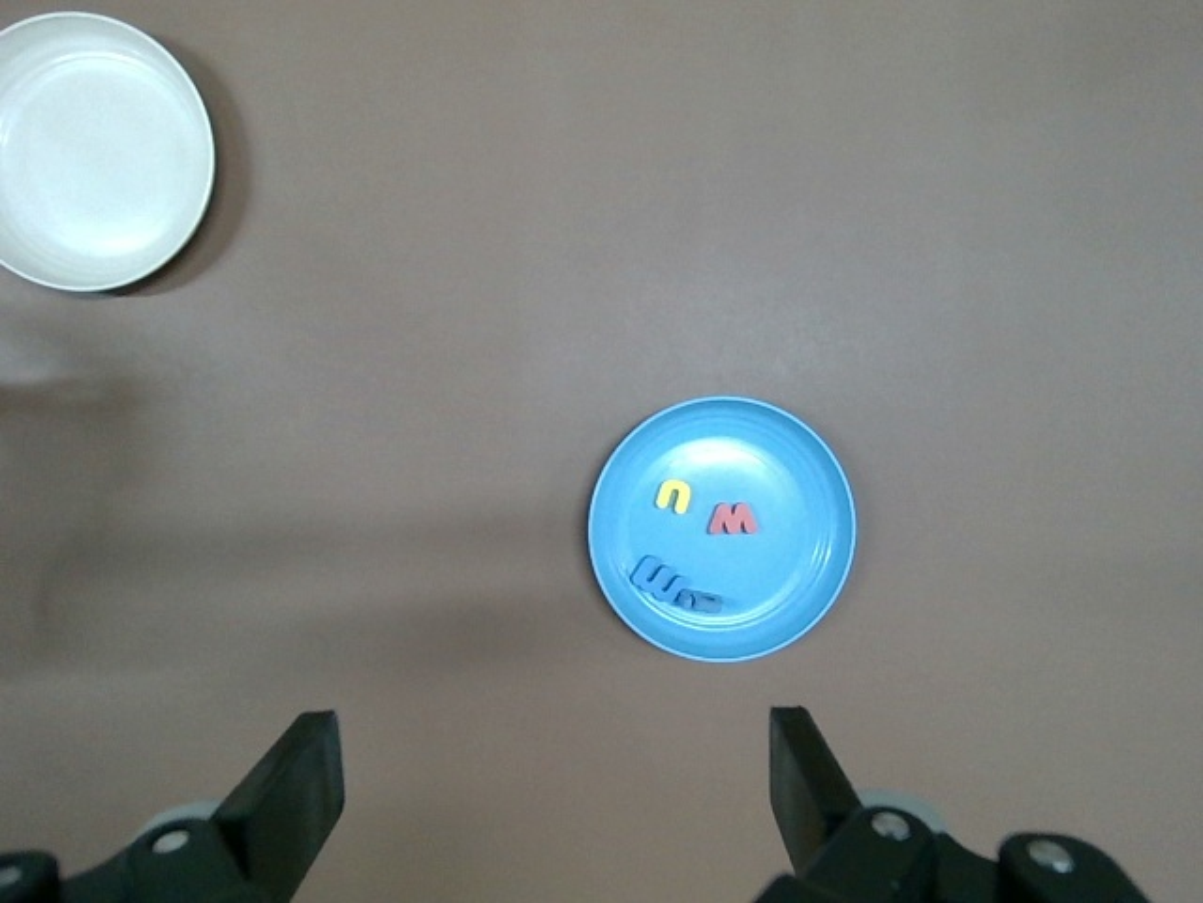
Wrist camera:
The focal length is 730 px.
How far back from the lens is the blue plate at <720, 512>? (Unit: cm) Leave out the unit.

55.4

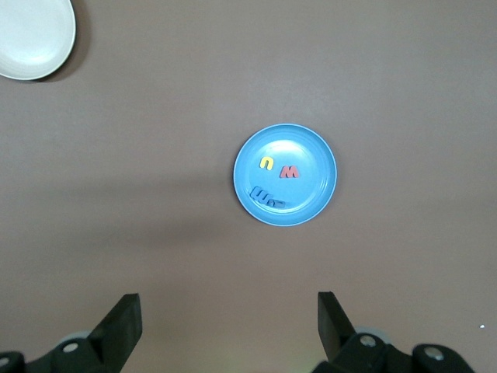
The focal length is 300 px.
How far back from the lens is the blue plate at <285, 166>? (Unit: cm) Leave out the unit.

58.9

